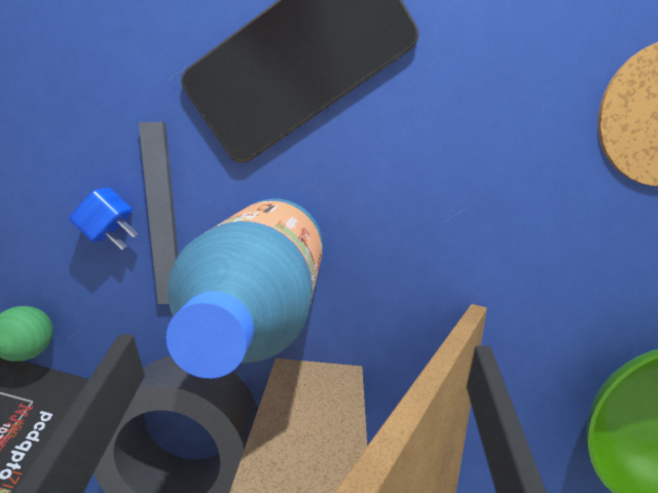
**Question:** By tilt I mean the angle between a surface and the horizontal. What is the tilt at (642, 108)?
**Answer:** 0°

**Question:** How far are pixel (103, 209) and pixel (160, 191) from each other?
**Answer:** 4cm

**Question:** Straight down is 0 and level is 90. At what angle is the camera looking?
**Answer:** 13°

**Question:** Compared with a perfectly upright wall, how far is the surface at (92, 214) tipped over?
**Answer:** 90°

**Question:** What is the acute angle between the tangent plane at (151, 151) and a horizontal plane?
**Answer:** 0°

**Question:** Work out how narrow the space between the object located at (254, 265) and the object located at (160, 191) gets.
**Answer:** 4cm

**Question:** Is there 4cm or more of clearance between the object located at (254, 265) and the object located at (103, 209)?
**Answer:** Yep

